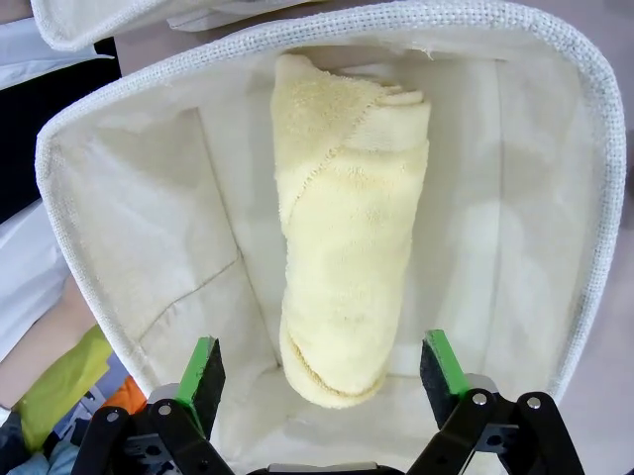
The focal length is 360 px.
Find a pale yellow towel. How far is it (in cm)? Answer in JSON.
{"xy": [351, 136], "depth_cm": 15.0}
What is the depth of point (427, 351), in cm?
12.8
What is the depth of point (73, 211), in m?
0.147
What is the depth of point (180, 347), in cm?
22.4
